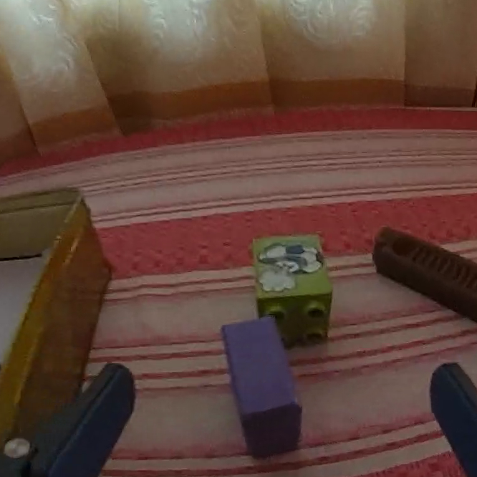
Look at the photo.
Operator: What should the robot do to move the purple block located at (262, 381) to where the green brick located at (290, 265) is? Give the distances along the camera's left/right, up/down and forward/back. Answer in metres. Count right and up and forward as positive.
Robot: [0.010, 0.035, 0.049]
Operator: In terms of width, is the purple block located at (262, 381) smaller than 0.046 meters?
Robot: yep
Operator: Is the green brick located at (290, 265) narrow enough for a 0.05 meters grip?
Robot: yep
